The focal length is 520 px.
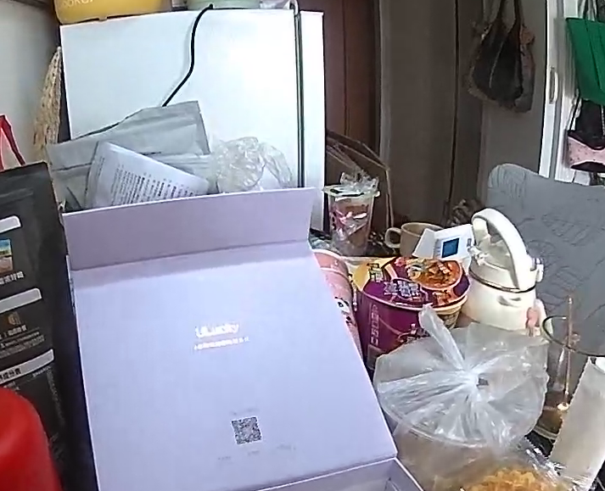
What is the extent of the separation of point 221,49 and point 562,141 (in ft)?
4.716

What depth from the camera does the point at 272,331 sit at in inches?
16.46

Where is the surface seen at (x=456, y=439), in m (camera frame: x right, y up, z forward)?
(0.117, -0.134, 0.350)

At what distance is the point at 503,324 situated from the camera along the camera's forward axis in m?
0.537

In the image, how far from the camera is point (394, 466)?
366 mm

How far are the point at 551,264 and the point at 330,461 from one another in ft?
1.961

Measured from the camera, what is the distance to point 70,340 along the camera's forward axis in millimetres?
358

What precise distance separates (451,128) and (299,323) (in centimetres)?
293.0

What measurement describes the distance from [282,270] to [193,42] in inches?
25.32

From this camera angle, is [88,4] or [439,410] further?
[88,4]

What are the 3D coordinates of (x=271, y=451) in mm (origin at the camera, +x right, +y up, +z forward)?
(-20, -145, 347)

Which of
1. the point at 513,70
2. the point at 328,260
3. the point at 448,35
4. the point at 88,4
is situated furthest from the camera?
the point at 448,35

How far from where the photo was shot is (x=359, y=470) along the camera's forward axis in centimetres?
35.7

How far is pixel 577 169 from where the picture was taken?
1.791 metres

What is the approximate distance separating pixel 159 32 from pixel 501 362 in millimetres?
826

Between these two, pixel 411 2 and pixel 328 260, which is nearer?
pixel 328 260

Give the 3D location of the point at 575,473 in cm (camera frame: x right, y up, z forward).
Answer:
(25.8, -18.4, 39.3)

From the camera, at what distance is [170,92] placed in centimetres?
94.2

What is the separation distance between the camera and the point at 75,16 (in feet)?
2.836

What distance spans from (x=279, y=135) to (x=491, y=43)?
1.568 meters

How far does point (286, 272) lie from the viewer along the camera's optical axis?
1.532 feet

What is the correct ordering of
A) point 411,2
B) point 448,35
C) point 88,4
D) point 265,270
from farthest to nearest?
point 411,2 → point 448,35 → point 88,4 → point 265,270

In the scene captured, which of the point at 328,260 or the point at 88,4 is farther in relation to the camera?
the point at 88,4
